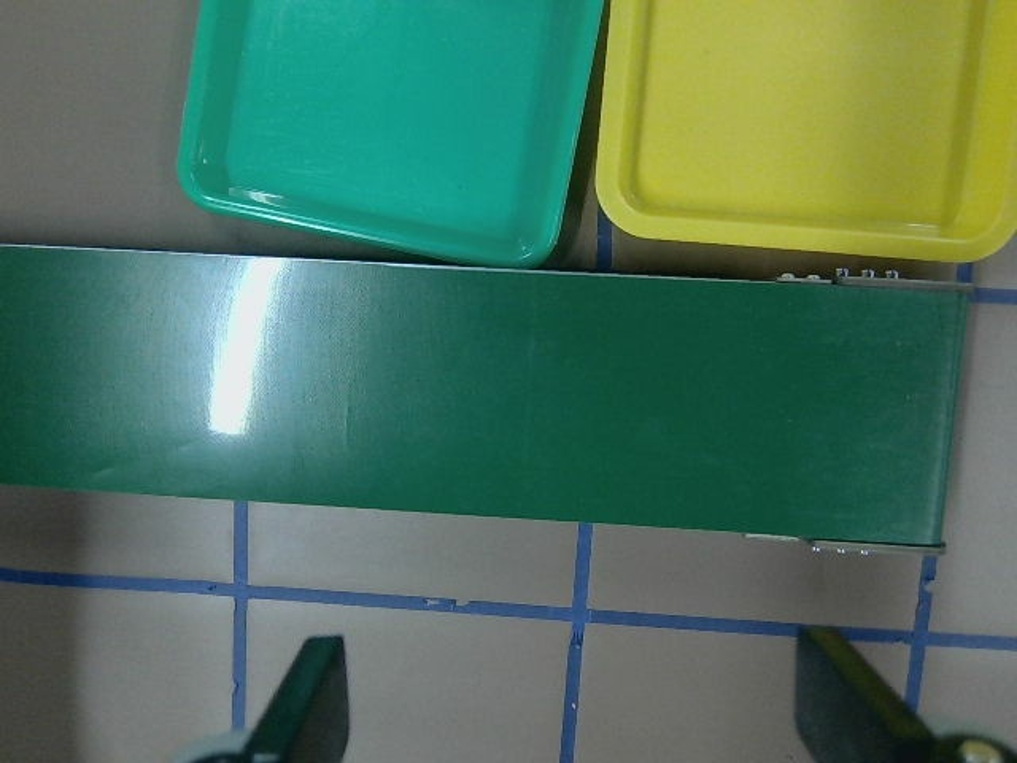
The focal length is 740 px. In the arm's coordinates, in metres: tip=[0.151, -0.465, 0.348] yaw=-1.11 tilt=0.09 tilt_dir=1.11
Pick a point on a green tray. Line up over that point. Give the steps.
Green tray: pixel (410, 126)
Where the gripper would land: (559, 458)
Gap right in the image ≈ -0.093 m
Gap up in the image ≈ 0.216 m
Image right, in the arm's axes = (cos(yaw), sin(yaw)) = (cos(-1.11), sin(-1.11)) = (0.445, -0.896)
Image up, in the arm's axes = (-sin(yaw), cos(yaw)) = (0.896, 0.445)
Move = gap right × image right + gap up × image up = -0.093 × (0.445, -0.896) + 0.216 × (0.896, 0.445) = (0.152, 0.179) m
Goal = tip + move = (0.151, -0.465) + (0.152, 0.179) = (0.303, -0.286) m
Distance to move = √(0.152² + 0.179²) = 0.235 m
Already lined up (within 0.02 m)? 0.235 ≥ 0.02, so no
